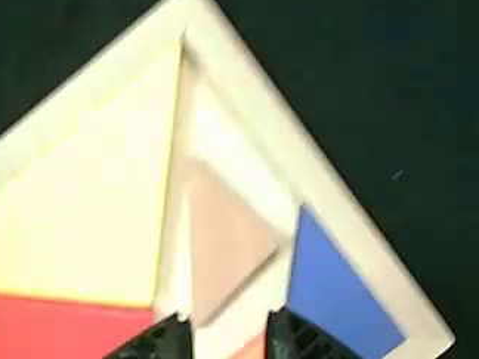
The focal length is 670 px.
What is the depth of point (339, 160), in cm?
18.8
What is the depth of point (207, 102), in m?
0.182
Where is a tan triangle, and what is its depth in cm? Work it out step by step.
Location: (223, 240)
Edges: (189, 245), (279, 243)
Span in pixels = √((279 - 189)² + (245 - 243)²) = 90 px
Real span ≈ 2.6 cm
Depth = focal length × real span / span in pixels = 670 × 2.6 / 90 = 19.4 cm
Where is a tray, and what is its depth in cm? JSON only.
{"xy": [15, 142], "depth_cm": 18.0}
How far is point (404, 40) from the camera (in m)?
0.182
